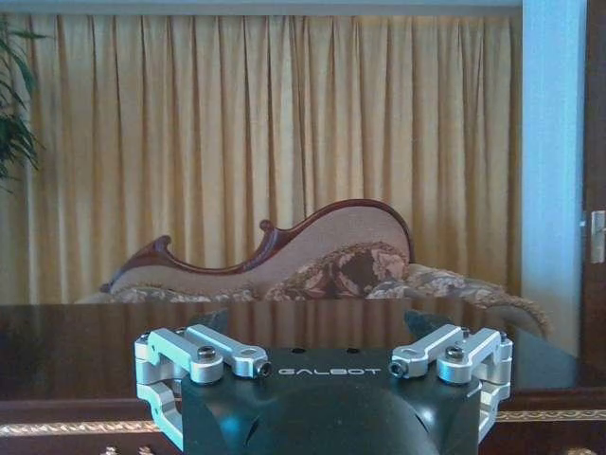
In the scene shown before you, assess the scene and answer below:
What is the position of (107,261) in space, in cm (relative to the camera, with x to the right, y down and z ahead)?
(-131.8, 21.3, 254.2)

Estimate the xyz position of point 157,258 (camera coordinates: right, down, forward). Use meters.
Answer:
(-0.762, 0.152, 1.998)

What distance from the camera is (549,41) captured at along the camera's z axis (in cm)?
193.3

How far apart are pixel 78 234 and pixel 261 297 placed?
4.886 feet

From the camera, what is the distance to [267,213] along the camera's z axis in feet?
8.18

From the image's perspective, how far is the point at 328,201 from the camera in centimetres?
258.1

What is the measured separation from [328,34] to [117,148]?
1.63 metres

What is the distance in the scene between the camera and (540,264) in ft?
6.70

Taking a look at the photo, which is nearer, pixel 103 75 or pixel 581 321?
pixel 581 321

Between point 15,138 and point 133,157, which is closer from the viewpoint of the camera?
point 15,138

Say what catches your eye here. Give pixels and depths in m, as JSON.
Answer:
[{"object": "brocade sofa", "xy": [331, 266], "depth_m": 1.761}, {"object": "tabletop", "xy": [96, 346], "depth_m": 0.603}]

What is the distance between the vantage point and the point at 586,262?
5.535 ft

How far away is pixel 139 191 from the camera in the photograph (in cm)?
251.3

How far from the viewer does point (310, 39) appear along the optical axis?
252.5 cm

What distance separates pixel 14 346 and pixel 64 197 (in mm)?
2223

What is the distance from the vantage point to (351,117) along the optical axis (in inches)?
100.69

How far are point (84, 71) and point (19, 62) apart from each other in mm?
464

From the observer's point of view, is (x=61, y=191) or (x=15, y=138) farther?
(x=61, y=191)
